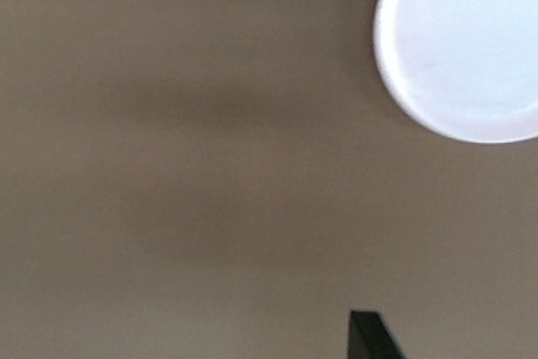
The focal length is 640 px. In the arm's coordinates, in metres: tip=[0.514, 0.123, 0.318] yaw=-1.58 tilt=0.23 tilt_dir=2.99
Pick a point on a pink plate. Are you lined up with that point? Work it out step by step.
Pink plate: pixel (517, 12)
Going straight down, the gripper lands at: (203, 28)
Offset right in the image ≈ 0.227 m
Offset up in the image ≈ 0.012 m
Image right, in the arm's axes = (cos(yaw), sin(yaw)) = (cos(-1.58), sin(-1.58)) = (-0.009, -1.000)
Image up, in the arm's axes = (-sin(yaw), cos(yaw)) = (1.000, -0.009)
Move = offset right × image right + offset up × image up = 0.227 × (-0.009, -1.000) + 0.012 × (1.000, -0.009) = (0.010, -0.227) m
New position = tip + move = (0.514, 0.123) + (0.010, -0.227) = (0.524, -0.104) m
Length of the move = √(0.010² + (-0.227)²) = 0.227 m
Lined up (within 0.02 m)? 0.227 ≥ 0.02, so no
